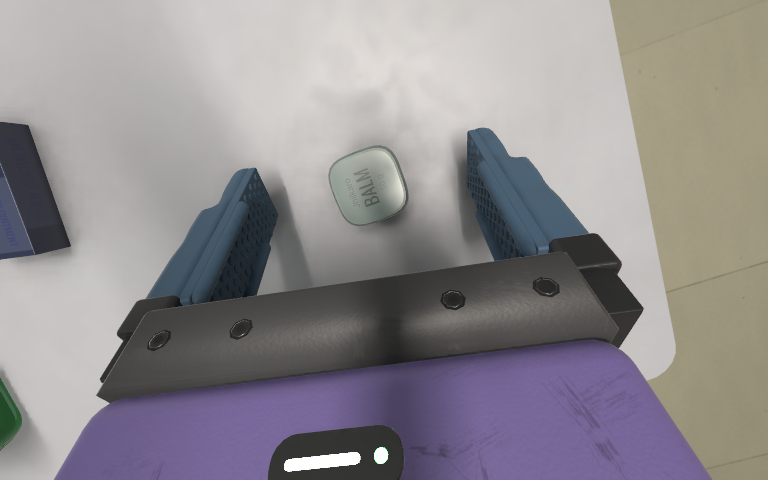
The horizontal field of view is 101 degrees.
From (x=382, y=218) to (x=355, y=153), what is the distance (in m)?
0.032

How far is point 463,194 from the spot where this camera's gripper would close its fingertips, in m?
0.060

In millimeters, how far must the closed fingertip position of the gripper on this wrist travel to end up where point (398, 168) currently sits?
17

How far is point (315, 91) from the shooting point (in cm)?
16.9

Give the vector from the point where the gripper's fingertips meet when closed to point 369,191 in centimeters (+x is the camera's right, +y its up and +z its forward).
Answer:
(0.2, -0.8, -0.3)

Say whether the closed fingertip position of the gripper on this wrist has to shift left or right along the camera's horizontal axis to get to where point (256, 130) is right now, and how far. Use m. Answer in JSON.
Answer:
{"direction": "left", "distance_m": 0.061}

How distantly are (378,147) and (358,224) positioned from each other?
0.036 m

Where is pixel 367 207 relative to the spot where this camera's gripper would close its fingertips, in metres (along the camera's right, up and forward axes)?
(0.001, -0.015, -0.002)

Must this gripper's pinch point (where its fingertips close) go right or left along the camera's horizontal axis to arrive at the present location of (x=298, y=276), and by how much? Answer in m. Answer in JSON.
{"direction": "left", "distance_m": 0.043}

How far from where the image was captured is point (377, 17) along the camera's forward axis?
160 mm

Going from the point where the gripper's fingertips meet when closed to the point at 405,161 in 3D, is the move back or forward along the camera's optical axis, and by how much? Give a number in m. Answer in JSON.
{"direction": "forward", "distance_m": 0.025}

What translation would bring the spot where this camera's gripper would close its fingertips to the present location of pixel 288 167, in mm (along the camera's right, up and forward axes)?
(-44, 10, 28)

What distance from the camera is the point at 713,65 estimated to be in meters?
0.716

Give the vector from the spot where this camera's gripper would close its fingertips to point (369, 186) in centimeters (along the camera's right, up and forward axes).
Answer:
(0.2, -0.6, -0.4)

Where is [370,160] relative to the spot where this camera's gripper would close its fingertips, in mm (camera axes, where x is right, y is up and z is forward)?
(3, 6, -6)

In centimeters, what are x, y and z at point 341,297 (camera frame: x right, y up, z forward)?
(-0.9, -1.2, 6.7)

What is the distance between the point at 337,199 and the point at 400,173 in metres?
0.031

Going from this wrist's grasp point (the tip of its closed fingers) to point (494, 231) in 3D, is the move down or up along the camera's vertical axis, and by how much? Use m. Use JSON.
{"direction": "down", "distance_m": 0.027}

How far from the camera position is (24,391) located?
0.709 feet
